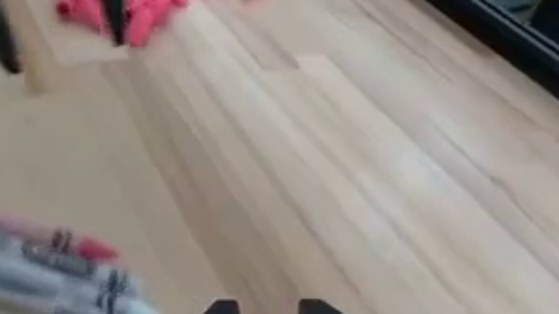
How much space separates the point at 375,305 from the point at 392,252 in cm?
3.3

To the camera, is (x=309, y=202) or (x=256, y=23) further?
(x=256, y=23)

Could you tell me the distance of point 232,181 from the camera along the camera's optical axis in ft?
0.918

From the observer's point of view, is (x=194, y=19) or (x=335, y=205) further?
(x=194, y=19)

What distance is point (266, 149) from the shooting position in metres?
0.305

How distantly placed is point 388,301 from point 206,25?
222mm

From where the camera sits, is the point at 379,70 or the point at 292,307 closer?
the point at 292,307

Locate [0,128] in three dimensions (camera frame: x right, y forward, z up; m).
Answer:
(-0.129, 0.273, 0.013)

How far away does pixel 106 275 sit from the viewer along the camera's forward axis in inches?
8.39

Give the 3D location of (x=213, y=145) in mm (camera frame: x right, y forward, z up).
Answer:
(-33, 298, 5)

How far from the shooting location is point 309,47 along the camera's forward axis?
0.397m

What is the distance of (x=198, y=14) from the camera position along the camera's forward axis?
1.320 feet

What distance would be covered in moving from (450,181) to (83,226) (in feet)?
0.604

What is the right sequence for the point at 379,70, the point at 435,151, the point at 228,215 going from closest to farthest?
the point at 228,215 → the point at 435,151 → the point at 379,70

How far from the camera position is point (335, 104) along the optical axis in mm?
352

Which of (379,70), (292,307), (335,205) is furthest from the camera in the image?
(379,70)

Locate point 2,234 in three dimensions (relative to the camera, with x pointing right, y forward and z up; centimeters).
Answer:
(-10.4, 21.7, -2.9)

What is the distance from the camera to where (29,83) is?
305 millimetres

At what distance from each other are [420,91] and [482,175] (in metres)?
0.077

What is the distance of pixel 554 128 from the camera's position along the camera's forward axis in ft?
1.261

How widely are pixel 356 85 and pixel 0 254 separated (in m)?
0.233

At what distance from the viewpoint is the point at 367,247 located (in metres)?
0.267

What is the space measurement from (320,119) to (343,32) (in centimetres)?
10.9
